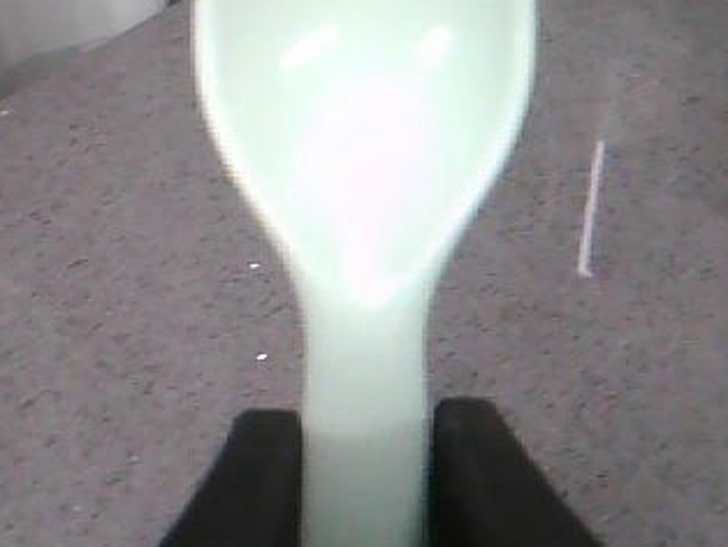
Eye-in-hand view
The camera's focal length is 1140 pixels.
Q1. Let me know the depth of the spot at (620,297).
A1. Around 54.1 centimetres.

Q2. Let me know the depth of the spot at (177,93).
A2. Around 64.9 centimetres.

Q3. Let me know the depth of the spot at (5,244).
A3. Around 58.2 centimetres.

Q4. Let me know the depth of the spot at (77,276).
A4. Around 56.6 centimetres.

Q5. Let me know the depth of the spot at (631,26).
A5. Around 66.6 centimetres.

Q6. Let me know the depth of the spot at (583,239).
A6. Around 56.4 centimetres.

